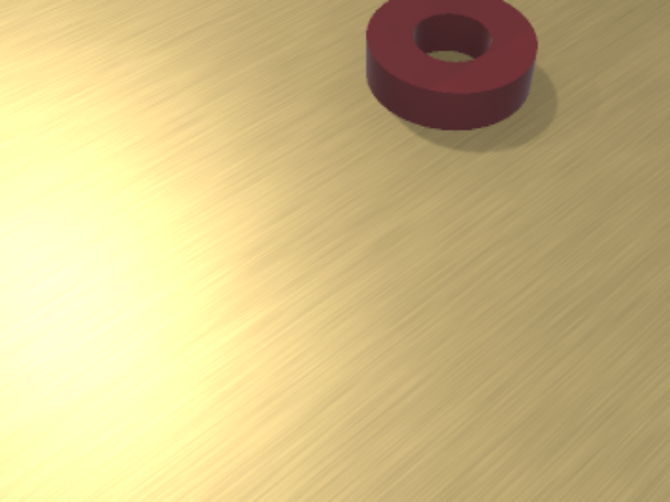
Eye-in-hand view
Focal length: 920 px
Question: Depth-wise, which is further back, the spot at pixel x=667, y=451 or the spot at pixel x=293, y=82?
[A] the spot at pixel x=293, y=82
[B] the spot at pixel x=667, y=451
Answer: A

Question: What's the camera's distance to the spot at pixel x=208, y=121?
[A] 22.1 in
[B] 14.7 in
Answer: B

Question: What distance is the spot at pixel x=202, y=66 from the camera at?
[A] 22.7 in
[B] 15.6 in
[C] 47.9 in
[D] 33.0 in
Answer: B

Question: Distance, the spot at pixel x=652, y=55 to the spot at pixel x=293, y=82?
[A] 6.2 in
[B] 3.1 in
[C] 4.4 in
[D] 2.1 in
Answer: A

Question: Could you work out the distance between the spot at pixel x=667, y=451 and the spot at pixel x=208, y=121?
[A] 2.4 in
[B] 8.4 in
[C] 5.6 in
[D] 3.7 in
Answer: B

